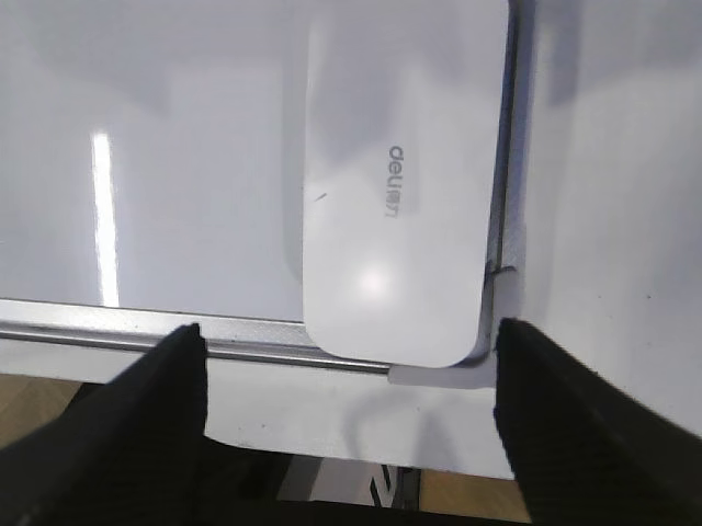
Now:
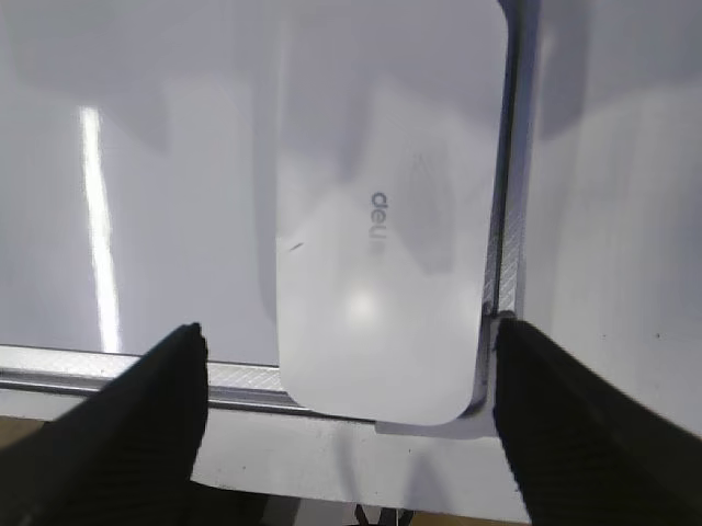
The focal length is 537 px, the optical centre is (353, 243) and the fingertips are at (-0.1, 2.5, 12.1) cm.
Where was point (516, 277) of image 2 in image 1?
[517, 235]
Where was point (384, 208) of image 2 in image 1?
[400, 160]
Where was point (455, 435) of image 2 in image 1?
[461, 386]
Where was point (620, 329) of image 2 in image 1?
[614, 288]
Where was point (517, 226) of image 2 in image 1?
[518, 188]
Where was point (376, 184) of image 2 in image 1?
[393, 139]
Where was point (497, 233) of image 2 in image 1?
[500, 195]
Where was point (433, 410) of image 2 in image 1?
[442, 349]
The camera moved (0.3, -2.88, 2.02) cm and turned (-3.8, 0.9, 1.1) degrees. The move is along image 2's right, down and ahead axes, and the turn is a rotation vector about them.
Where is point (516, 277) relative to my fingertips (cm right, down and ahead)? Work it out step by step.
Match in image 1: (517, 235)
Lens distortion: small
With the camera's turn undone = (517, 235) rotated by (3.8, -0.9, -1.1) degrees = (508, 196)
Parallax in y = 196 - 277 = -81 px
Pixels from centre = 196 - 243 = -47 px
Depth = (focal length · move down - pixels from centre · move ahead) / parallax = (537 · (-2.88) - (-47) · 2.02) / (-81) = (-1546.56 - (-94.94)) / (-81) = -1451.62 / (-81) = 17.9 cm
Right of the camera = (x - centre x) · depth / focal length = (516 - 353) · 17.9 / 537 = 5.4 cm
Down from the camera = (y - centre y) · depth / focal length = (277 - 243) · 17.9 / 537 = 1.1 cm
From the fingertips = (right, down, depth) - fingertips = (5.4, 1.1, 17.9) - (-0.1, 2.5, 12.1) = (5.5, -1.4, 5.8) cm
Between the fingers? no
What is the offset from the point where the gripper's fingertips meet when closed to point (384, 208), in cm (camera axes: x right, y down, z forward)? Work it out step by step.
Match in image 1: (400, 160)
Lens distortion: small
With the camera's turn undone = (400, 160) rotated by (3.8, -0.9, -1.1) degrees = (390, 122)
Parallax in y = 122 - 208 = -86 px
Pixels from centre = 122 - 243 = -121 px
Depth = (focal length · move down - pixels from centre · move ahead) / parallax = (537 · (-2.88) - (-121) · 2.02) / (-86) = (-1546.56 - (-244.42)) / (-86) = -1302.14 / (-86) = 15.1 cm
Right of the camera = (x - centre x) · depth / focal length = (384 - 353) · 15.1 / 537 = 0.9 cm
Down from the camera = (y - centre y) · depth / focal length = (208 - 243) · 15.1 / 537 = -1.0 cm
From the fingertips = (right, down, depth) - fingertips = (0.9, -1.0, 15.1) - (-0.1, 2.5, 12.1) = (1.0, -3.5, 3.0) cm
Between the fingers? no
